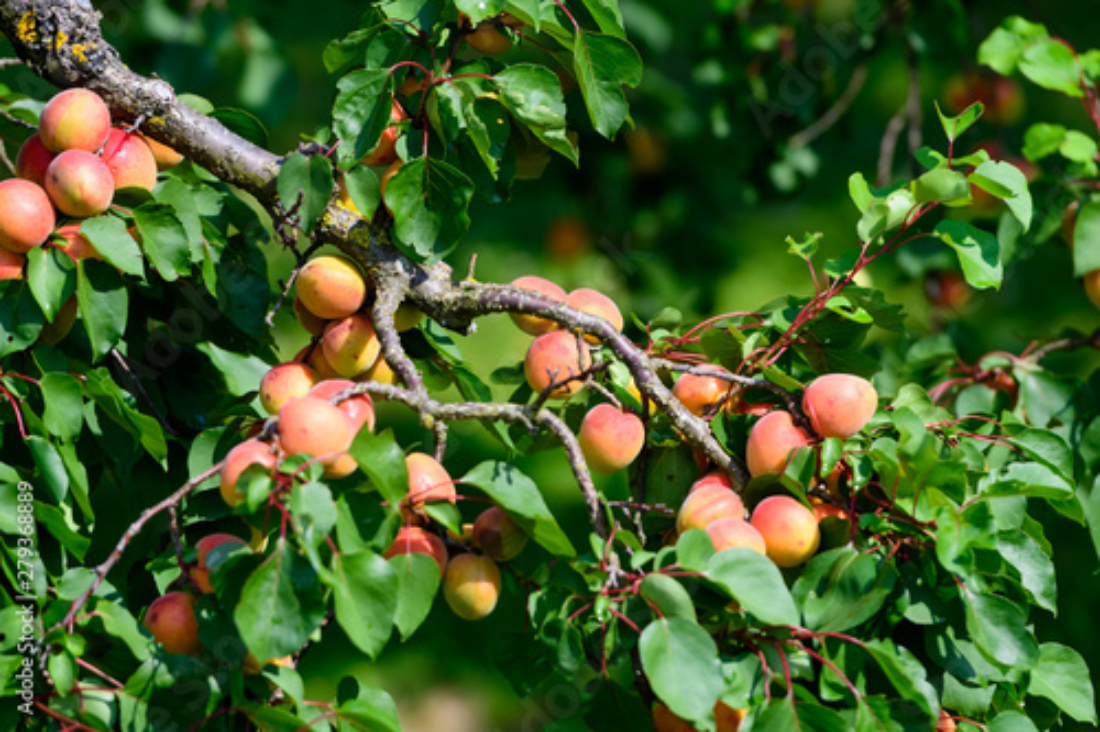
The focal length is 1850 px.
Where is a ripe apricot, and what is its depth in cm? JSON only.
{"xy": [315, 429], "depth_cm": 111.1}
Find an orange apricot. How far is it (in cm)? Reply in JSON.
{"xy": [786, 530], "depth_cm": 119.0}
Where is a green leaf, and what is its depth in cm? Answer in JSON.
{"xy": [280, 603], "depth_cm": 105.8}
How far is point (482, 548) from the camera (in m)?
1.205
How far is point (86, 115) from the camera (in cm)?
130.2
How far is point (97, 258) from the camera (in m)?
1.283
